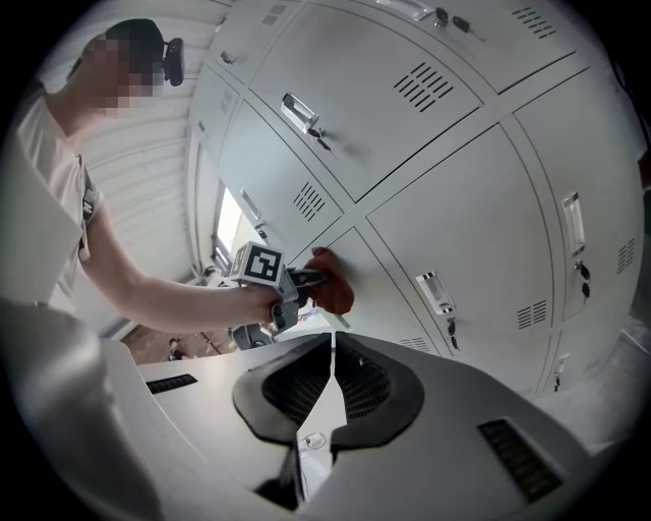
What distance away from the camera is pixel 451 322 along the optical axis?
9.73 inches

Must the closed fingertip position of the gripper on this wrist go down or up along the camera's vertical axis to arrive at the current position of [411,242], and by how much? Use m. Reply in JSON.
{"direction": "up", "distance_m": 0.076}

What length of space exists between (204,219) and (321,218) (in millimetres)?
2850

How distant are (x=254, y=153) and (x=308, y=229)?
0.793 ft

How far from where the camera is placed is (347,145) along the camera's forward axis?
0.218 meters

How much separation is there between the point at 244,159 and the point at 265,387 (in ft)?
1.571

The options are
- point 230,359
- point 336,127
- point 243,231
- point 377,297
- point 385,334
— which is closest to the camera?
point 230,359

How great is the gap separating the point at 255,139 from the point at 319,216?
255 millimetres

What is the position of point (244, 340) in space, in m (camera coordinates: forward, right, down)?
(1.234, -0.774, 0.780)

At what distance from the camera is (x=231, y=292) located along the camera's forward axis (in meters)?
0.222

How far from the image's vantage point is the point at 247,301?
23.0cm

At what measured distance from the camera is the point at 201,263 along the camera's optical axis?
10.084 ft

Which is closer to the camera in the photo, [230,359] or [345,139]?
[230,359]

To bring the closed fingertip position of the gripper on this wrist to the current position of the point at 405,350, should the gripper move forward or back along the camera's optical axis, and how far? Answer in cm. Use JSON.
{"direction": "back", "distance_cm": 3.3}

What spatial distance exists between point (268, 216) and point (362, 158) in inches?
11.14

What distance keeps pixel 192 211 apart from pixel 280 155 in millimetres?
2577

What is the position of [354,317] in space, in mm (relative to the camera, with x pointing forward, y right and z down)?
(398, 73, 166)

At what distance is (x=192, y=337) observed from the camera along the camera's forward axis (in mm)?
2872

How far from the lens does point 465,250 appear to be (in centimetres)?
19.3

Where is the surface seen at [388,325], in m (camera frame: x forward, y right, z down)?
(0.345, 0.148, 0.167)

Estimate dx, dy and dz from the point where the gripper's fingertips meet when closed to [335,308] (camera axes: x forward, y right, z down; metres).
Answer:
(0.213, 0.023, 0.058)

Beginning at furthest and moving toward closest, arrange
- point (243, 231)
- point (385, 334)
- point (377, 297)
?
point (243, 231), point (385, 334), point (377, 297)

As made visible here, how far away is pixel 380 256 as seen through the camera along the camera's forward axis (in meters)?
0.278

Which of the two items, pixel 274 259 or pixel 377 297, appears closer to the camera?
pixel 274 259

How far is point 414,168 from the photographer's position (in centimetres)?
18.7

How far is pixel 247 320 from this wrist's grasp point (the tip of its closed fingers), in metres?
0.184

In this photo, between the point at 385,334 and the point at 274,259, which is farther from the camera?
the point at 385,334
